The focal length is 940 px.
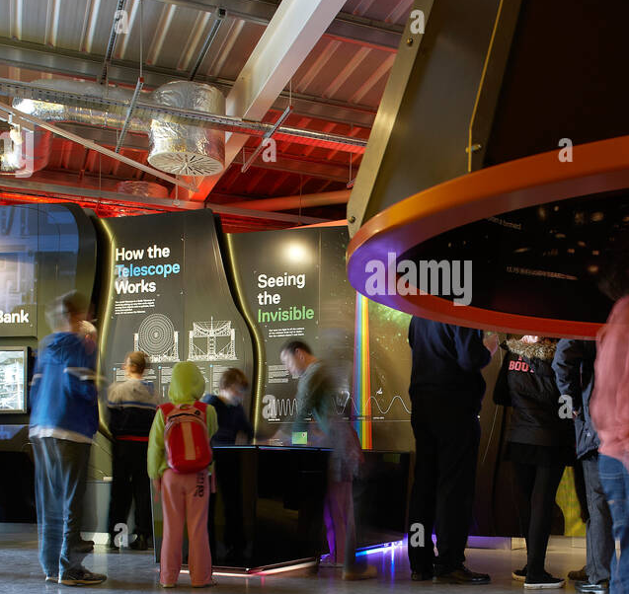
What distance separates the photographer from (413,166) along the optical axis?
2.21 meters

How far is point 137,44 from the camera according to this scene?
9.72 meters

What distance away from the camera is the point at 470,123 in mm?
2032

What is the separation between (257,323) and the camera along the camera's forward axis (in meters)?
10.1

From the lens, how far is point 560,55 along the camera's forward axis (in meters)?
1.96

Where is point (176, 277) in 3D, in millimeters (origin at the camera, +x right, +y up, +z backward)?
(-1417, 195, -10049)

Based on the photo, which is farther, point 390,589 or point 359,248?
point 390,589

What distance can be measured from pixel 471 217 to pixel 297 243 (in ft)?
26.4

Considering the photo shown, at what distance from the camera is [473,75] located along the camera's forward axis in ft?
6.88

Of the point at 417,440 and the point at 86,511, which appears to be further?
the point at 86,511

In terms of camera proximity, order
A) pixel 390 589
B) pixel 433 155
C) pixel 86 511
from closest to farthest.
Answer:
pixel 433 155
pixel 390 589
pixel 86 511

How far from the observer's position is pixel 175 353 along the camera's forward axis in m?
10.0

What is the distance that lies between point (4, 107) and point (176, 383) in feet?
16.4

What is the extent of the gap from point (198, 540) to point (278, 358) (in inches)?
171

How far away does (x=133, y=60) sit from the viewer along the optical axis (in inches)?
396

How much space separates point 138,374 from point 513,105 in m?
5.62

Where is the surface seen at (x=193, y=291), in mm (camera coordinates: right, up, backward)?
(-1243, 52, -10017)

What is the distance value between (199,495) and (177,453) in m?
0.31

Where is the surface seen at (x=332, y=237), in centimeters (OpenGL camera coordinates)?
(19, 62, -984)

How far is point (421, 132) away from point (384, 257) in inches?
13.0

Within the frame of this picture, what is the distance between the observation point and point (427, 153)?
2171 mm

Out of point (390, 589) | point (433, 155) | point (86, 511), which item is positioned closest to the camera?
point (433, 155)
